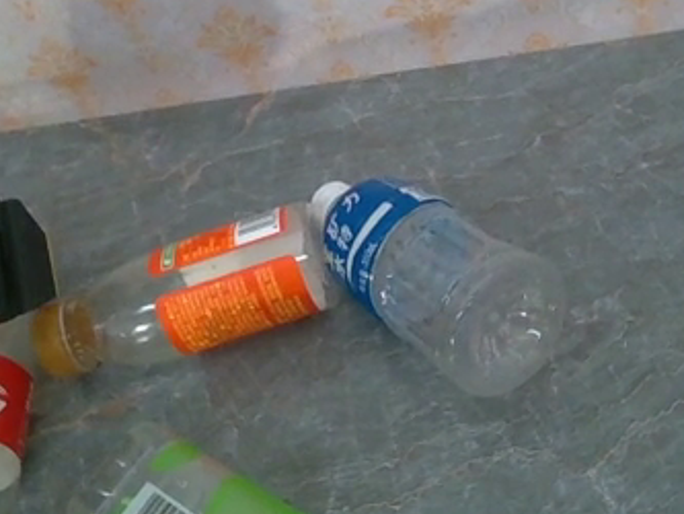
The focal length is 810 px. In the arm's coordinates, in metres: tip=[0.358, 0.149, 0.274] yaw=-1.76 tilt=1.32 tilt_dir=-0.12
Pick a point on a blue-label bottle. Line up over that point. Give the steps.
Blue-label bottle: at (440, 284)
Going straight down, the gripper lands: below the picture
Offset right in the picture ≈ -0.015 m
Offset up in the picture ≈ 0.170 m
Picture right, in the arm's axes = (cos(yaw), sin(yaw)) = (cos(-1.76), sin(-1.76)) = (-0.188, -0.982)
Picture up, in the arm's axes = (-sin(yaw), cos(yaw)) = (0.982, -0.188)
Move = offset right · picture right + offset up · picture up = -0.015 · (-0.188, -0.982) + 0.170 · (0.982, -0.188) = (0.170, -0.017) m
New position = tip + move = (0.358, 0.149) + (0.170, -0.017) = (0.528, 0.132) m
Distance to move = √(0.170² + (-0.017)²) = 0.171 m
Lined up already (within 0.02 m)? 0.171 ≥ 0.02, so no
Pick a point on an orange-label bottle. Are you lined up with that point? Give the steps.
Orange-label bottle: at (210, 299)
Going straight down, the gripper lands: below the picture
Offset right in the picture ≈ -0.131 m
Offset up in the picture ≈ 0.198 m
Picture right, in the arm's axes = (cos(yaw), sin(yaw)) = (cos(-1.76), sin(-1.76)) = (-0.188, -0.982)
Picture up, in the arm's axes = (-sin(yaw), cos(yaw)) = (0.982, -0.188)
Move = offset right · picture right + offset up · picture up = -0.131 · (-0.188, -0.982) + 0.198 · (0.982, -0.188) = (0.219, 0.091) m
New position = tip + move = (0.358, 0.149) + (0.219, 0.091) = (0.577, 0.240) m
Distance to move = √(0.219² + 0.091²) = 0.237 m
Lined up (within 0.02 m)? 0.237 ≥ 0.02, so no
